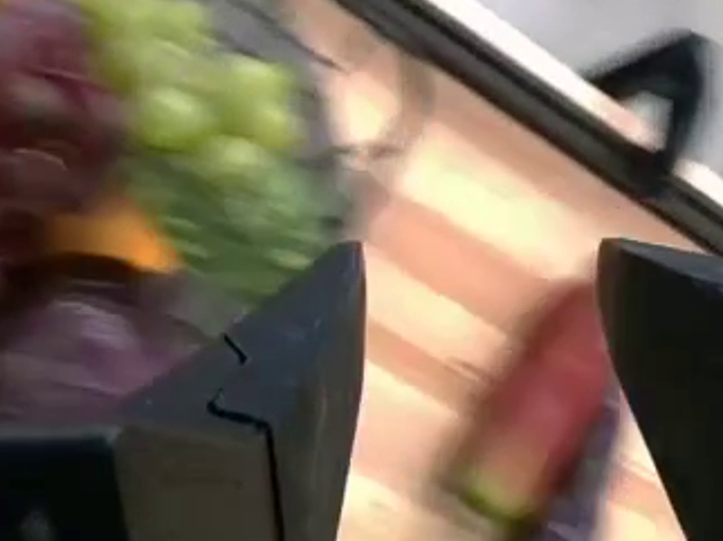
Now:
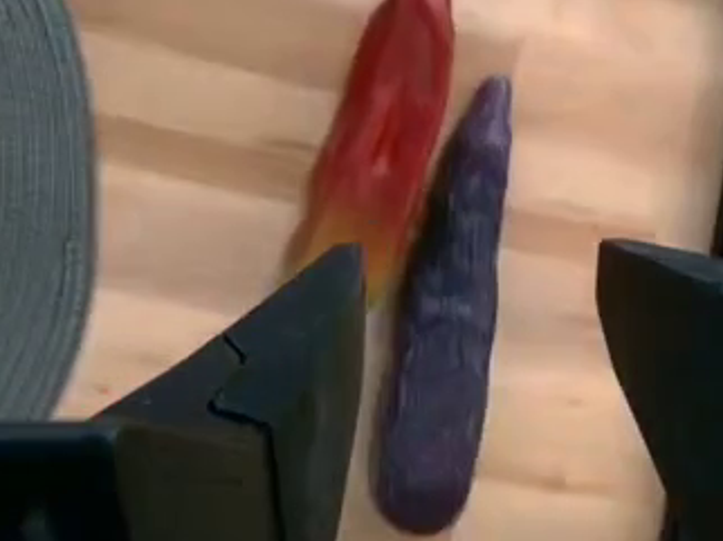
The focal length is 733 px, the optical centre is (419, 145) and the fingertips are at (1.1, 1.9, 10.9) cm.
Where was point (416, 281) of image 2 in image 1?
[549, 504]
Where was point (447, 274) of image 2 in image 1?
[570, 505]
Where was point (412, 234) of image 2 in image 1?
[544, 466]
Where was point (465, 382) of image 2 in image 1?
out of view
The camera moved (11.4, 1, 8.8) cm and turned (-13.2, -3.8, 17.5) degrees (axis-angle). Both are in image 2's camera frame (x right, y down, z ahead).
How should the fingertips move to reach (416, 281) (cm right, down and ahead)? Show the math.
In image 1: (549, 504)
Lens distortion: small
With the camera's turn undone = (549, 504) rotated by (13.2, 3.8, -17.5) degrees = (660, 261)
Disparity in x = 660 - 416 = 244 px
Pixels from centre = 660 - 419 = 241 px
Depth = (focal length * move right - pixels from centre * move ahead) / disparity = (733 * 11.4 - 241 * 8.8) / 244 = (8356.2 - 2120.8) / 244 = 6235.4 / 244 = 25.6 cm
Right of the camera = (x - centre x) * depth / focal length = (416 - 419) * 25.6 / 733 = -0.1 cm
Down from the camera = (y - centre y) * depth / focal length = (281 - 145) * 25.6 / 733 = 4.7 cm
Offset = (right, down, depth) - fingertips = (-0.1, 4.7, 25.6) - (1.1, 1.9, 10.9) = (-1.2, 2.8, 14.7) cm
Between the fingers? no
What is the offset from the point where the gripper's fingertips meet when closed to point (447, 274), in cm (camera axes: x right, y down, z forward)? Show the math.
In image 1: (570, 505)
Lens distortion: small
With the camera's turn undone = (570, 505) rotated by (13.2, 3.8, -17.5) degrees = (680, 257)
Disparity in x = 680 - 447 = 233 px
Pixels from centre = 680 - 419 = 261 px
Depth = (focal length * move right - pixels from centre * move ahead) / disparity = (733 * 11.4 - 261 * 8.8) / 233 = (8356.2 - 2296.8) / 233 = 6059.4 / 233 = 26.0 cm
Right of the camera = (x - centre x) * depth / focal length = (447 - 419) * 26.0 / 733 = 1.0 cm
Down from the camera = (y - centre y) * depth / focal length = (274 - 145) * 26.0 / 733 = 4.6 cm
Offset = (right, down, depth) - fingertips = (1.0, 4.6, 26.0) - (1.1, 1.9, 10.9) = (-0.1, 2.7, 15.1) cm
Between the fingers? no
